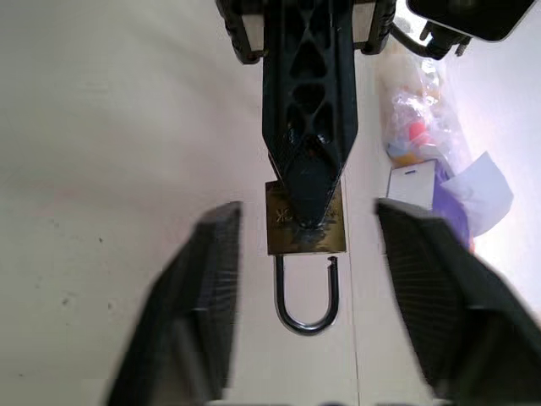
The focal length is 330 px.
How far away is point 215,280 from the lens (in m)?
0.070

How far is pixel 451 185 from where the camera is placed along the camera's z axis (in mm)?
369

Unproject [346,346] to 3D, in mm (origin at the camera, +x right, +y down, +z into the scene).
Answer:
(67, 120, 278)

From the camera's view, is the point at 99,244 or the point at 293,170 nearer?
the point at 293,170

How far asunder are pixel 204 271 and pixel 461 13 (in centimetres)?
12.8

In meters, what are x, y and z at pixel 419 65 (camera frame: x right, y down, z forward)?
(0.198, -0.177, 0.429)

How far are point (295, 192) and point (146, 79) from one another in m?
0.134

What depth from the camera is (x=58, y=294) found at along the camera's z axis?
13.0cm

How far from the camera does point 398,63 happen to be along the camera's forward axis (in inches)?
17.28

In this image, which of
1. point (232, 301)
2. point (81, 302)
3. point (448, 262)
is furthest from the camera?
point (81, 302)

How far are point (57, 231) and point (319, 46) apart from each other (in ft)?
0.399

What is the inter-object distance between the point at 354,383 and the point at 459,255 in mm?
255

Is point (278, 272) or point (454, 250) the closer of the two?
point (454, 250)

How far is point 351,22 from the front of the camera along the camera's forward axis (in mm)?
104

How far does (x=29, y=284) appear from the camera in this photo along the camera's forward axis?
0.123m

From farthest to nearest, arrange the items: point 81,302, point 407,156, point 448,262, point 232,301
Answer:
point 407,156, point 81,302, point 232,301, point 448,262

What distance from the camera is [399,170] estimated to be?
40.6cm

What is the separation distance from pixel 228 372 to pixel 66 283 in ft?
0.297

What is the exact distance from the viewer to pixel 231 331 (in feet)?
0.271

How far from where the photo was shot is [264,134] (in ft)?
0.331

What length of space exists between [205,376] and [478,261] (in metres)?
0.060

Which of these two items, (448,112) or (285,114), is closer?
(285,114)

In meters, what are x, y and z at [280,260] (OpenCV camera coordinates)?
(0.005, 0.019, 0.110)
